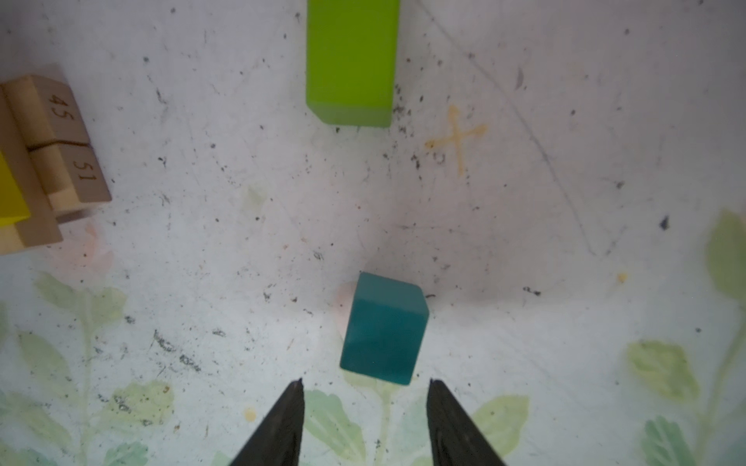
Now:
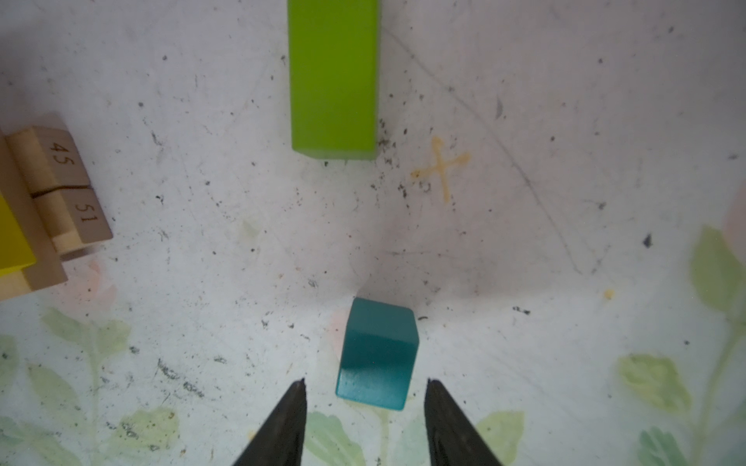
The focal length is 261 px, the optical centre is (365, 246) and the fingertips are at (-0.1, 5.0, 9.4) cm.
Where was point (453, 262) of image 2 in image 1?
[464, 238]
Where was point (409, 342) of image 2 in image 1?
[419, 315]
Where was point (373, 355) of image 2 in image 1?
[378, 331]
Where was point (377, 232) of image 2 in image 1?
[388, 203]
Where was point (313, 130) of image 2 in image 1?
[329, 84]
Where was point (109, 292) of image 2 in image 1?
[106, 258]
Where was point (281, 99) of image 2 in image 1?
[294, 59]
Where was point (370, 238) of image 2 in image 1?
[380, 210]
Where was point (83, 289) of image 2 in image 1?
[78, 253]
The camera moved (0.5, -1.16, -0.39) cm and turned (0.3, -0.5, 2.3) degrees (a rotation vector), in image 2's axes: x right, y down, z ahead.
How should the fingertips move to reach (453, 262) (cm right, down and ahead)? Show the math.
In image 1: (464, 238)
Lens distortion: small
With the camera's turn undone = (464, 238) rotated by (-0.3, 0.5, -2.3) degrees = (466, 235)
Shift in y = 235 - 262 = -27 px
Pixels from centre = 235 - 246 = -11 px
Depth = (focal length × move down - pixels from centre × move ahead) / shift = (261 × (-1.16) - (-11) × (-0.39)) / (-27) = (-302.76 - 4.29) / (-27) = -307.05 / (-27) = 11.4 cm
Right of the camera = (x - centre x) × depth / focal length = (453 - 365) × 11.4 / 261 = 3.8 cm
Down from the camera = (y - centre y) × depth / focal length = (262 - 246) × 11.4 / 261 = 0.7 cm
From the fingertips = (right, down, depth) - fingertips = (3.8, 0.7, 11.4) - (-0.1, 5.0, 9.4) = (3.9, -4.3, 2.0) cm
Between the fingers? no
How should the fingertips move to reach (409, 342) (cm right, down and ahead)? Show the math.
In image 1: (419, 315)
Lens distortion: small, but non-square pixels can throw off triangulation
Depth ≈ 10.2 cm
Right of the camera ≈ 1.7 cm
Down from the camera ≈ 3.5 cm
From the fingertips = (right, down, depth) - fingertips = (1.7, 3.5, 10.2) - (-0.1, 5.0, 9.4) = (1.8, -1.5, 0.8) cm
Between the fingers? maybe
